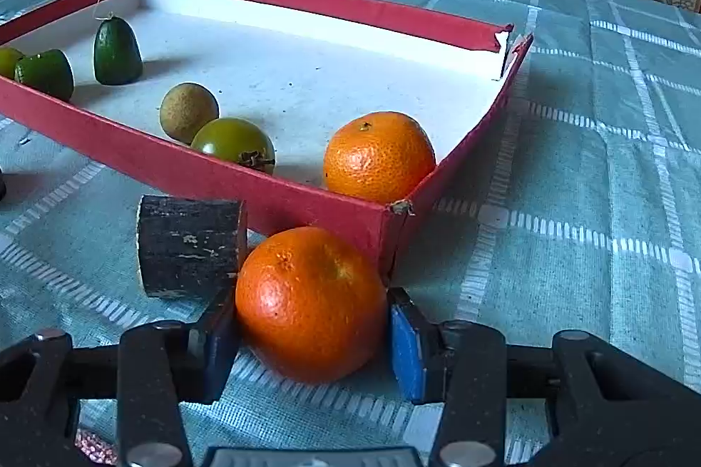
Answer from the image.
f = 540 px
Question: So to get the orange at 311,309 to the green-brown round fruit at 228,139, are we moving it closer to the camera or farther from the camera?
Answer: farther

Question: Up or down: where is the green-brown round fruit at 228,139 in the image relative to the orange at 311,309?
Answer: up

Question: Considering only horizontal position, should the green-brown round fruit at 228,139 be moved right or left to be centred in the frame?
Answer: right

